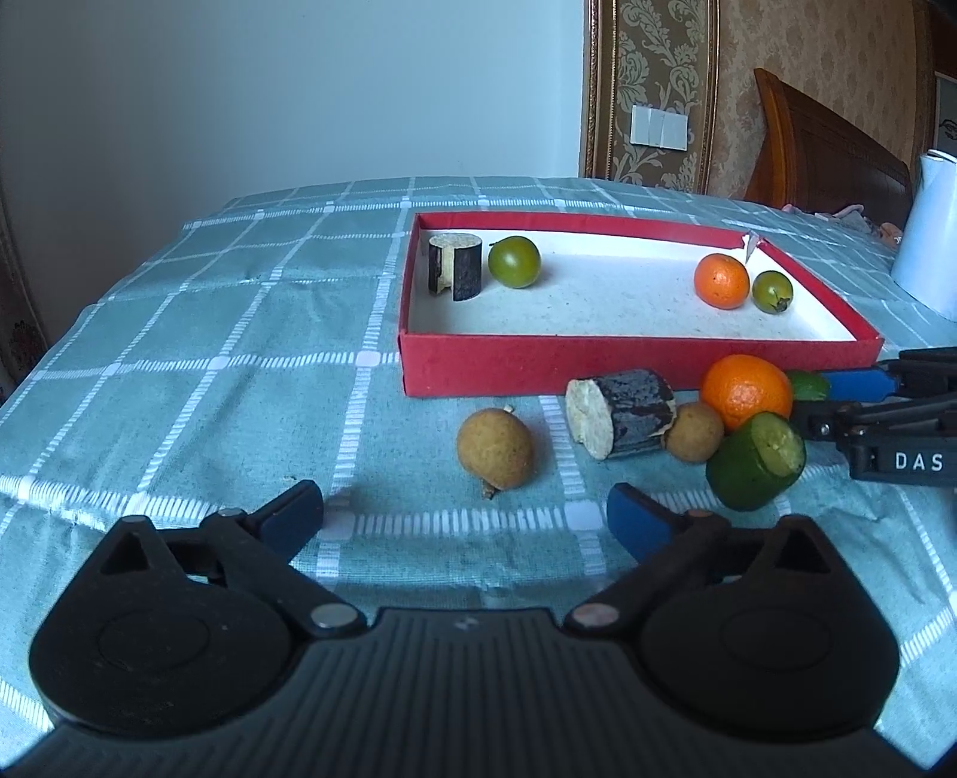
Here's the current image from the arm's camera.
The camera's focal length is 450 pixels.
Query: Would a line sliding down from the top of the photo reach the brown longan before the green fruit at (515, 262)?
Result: no
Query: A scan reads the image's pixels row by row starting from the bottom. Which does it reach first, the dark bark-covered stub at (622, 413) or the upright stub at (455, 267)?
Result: the dark bark-covered stub
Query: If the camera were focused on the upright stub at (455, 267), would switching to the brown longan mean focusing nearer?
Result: yes
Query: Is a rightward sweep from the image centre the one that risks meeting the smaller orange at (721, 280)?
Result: yes
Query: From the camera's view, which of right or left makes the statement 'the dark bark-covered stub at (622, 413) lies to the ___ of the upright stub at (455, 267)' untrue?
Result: left
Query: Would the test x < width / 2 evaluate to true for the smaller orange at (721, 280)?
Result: no
